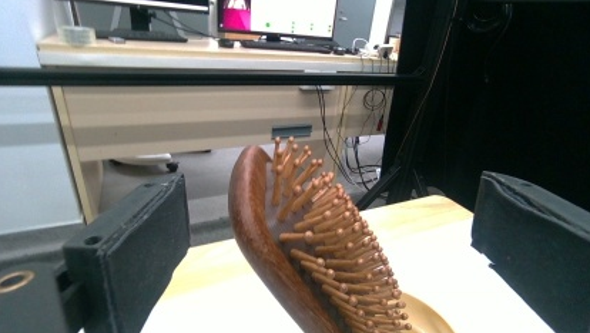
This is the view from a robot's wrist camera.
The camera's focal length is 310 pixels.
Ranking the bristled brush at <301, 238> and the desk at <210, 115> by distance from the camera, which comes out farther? the desk
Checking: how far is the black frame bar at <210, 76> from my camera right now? 92 cm
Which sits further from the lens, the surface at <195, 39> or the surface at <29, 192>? the surface at <195, 39>
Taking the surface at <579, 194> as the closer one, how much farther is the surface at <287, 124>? 45 cm
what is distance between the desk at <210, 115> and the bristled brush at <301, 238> 127 cm
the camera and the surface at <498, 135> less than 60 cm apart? no
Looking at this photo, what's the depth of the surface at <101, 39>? 116 cm
